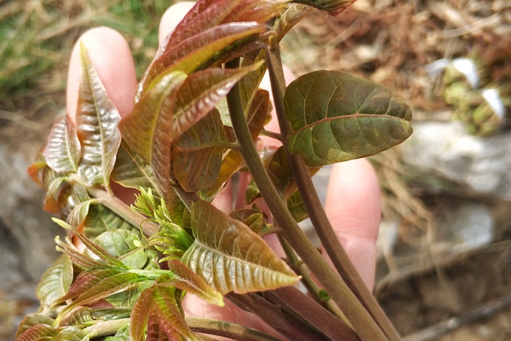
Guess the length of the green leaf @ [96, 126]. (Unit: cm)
~3.9 centimetres
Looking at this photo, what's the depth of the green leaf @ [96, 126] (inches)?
~8.7 inches
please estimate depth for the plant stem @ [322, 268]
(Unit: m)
~0.197 metres
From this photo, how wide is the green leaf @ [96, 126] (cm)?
~1.1 centimetres
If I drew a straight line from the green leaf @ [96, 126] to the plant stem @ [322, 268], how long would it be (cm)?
~7.5 centimetres
